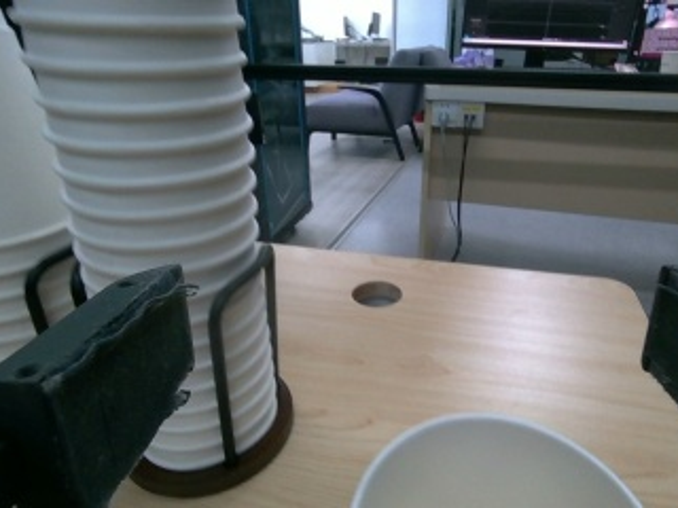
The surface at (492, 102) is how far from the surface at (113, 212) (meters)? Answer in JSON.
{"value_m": 1.445}
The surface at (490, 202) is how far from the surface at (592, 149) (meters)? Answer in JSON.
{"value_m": 0.362}
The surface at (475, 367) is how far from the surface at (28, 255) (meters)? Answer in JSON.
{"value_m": 0.298}
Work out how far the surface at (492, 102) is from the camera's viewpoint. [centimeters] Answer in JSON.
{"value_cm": 143.3}
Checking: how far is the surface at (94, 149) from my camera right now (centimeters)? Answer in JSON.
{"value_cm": 18.5}
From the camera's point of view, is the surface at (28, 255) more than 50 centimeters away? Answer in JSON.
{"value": false}
